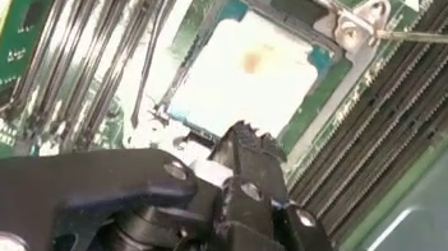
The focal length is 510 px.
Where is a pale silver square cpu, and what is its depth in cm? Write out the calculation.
Position in the image: (245, 75)
Endpoints: (214, 134), (281, 29)
Size in pixels = sqrt((281 - 214)^2 + (134 - 29)^2) = 125 px
Physical size ≈ 4.8 cm
Distance = focal length * physical size / size in pixels = 510 * 4.8 / 125 = 19.6 cm
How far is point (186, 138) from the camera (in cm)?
21.0
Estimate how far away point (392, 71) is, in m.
0.197
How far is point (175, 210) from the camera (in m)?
0.109
